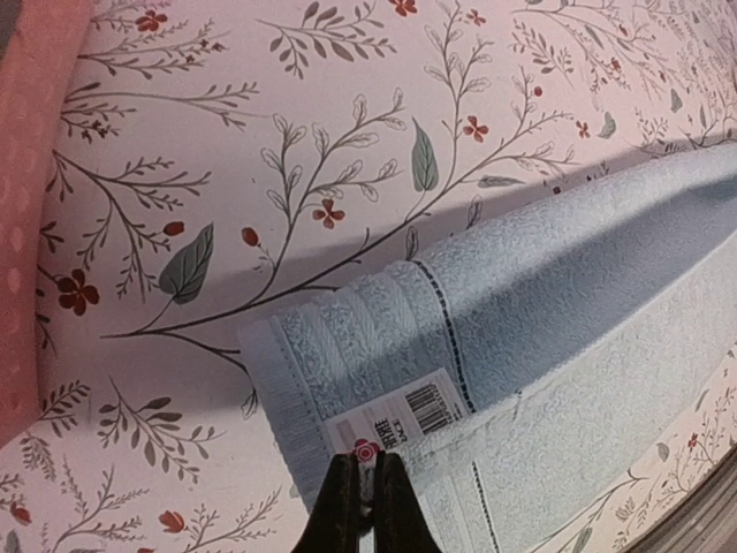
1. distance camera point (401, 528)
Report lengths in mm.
Looks like 61 millimetres.
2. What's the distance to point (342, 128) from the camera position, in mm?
Approximately 162 millimetres.
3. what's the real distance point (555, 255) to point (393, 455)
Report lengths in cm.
Approximately 13.6 centimetres.
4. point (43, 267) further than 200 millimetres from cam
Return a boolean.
false
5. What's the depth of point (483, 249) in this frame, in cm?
About 16.6 centimetres from the camera.
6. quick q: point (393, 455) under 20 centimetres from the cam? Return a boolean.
true
